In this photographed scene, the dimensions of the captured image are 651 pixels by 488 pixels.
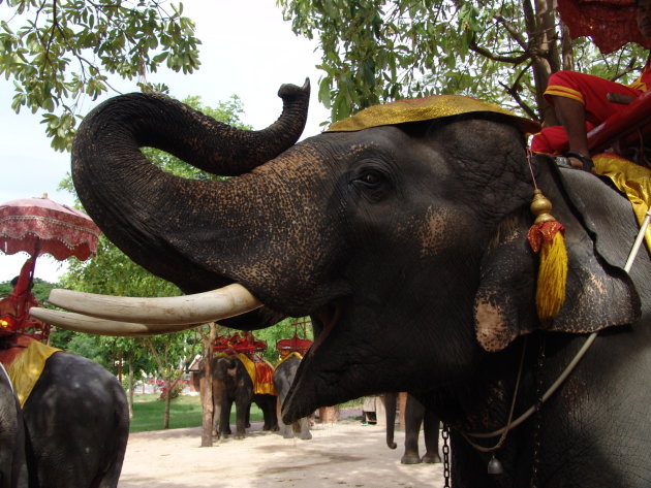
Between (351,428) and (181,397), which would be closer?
(351,428)

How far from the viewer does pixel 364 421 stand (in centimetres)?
2184

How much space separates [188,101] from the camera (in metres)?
19.8

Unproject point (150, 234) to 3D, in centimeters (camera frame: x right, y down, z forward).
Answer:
(-39, -2, 145)

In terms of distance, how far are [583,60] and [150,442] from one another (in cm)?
1333

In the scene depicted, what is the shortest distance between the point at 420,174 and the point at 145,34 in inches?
233

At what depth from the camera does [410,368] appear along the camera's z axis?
5.15ft

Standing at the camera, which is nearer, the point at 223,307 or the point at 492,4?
the point at 223,307

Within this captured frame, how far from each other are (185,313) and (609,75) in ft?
29.0

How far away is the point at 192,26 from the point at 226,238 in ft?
19.4

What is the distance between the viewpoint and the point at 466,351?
5.13 ft

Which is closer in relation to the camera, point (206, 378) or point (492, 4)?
point (492, 4)

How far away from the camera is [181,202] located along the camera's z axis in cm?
149

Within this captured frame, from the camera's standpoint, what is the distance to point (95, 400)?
5449 mm

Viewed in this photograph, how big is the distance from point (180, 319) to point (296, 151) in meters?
0.55

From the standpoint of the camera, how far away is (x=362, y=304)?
1.54m

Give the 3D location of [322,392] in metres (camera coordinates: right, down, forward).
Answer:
(-0.01, 0.36, 1.55)

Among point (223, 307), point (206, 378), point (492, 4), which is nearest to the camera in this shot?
point (223, 307)

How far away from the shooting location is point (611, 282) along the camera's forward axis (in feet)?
5.09

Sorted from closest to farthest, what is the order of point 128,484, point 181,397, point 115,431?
point 115,431 < point 128,484 < point 181,397

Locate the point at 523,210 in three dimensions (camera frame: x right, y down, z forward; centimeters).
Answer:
(50, -8, 164)

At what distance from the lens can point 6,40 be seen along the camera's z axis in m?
6.58

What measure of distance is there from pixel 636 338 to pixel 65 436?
16.0ft
